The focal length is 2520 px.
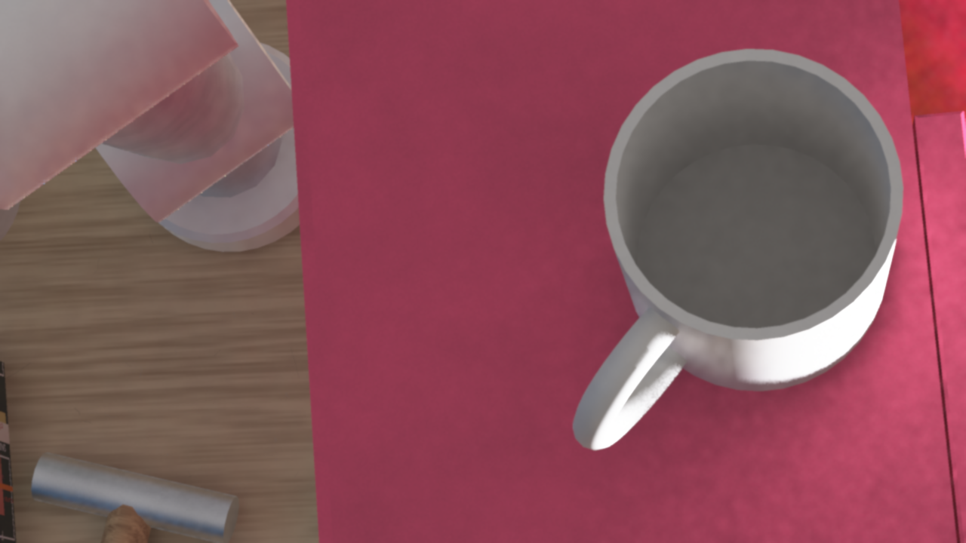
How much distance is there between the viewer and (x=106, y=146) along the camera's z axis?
4.112 ft

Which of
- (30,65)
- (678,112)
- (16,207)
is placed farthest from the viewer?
(16,207)

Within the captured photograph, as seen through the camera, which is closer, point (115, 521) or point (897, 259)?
point (897, 259)

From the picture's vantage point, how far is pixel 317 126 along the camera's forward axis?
29.12 inches

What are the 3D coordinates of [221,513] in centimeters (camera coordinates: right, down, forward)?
(-14.1, 13.0, 135.5)

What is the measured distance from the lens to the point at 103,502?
4.478 ft

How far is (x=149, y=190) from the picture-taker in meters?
1.27

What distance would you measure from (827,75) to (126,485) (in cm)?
80.7

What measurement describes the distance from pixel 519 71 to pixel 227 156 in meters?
0.56

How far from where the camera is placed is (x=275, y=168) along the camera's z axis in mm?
1376

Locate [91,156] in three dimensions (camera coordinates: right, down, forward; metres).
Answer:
(-0.222, -0.065, 1.426)

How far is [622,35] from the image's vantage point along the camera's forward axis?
73.4cm

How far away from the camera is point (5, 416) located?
4.594 feet

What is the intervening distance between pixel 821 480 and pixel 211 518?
697 mm

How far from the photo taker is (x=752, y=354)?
639 mm

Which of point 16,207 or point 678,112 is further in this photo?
point 16,207

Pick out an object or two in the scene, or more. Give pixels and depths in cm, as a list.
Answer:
- hammer (134,501): 136.1 cm

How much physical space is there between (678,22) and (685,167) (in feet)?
0.15
